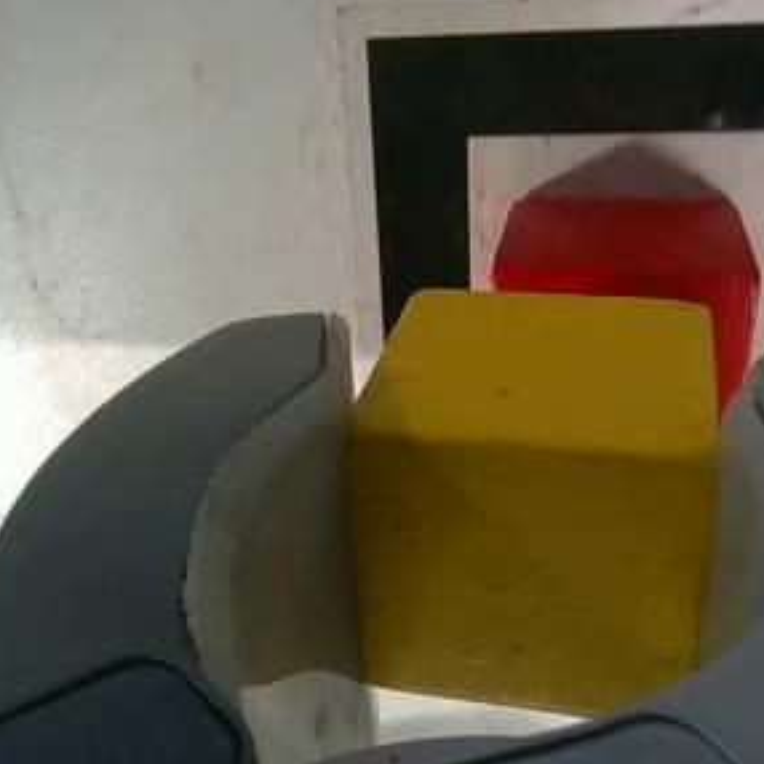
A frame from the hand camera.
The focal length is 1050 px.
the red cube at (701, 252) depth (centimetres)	16.1
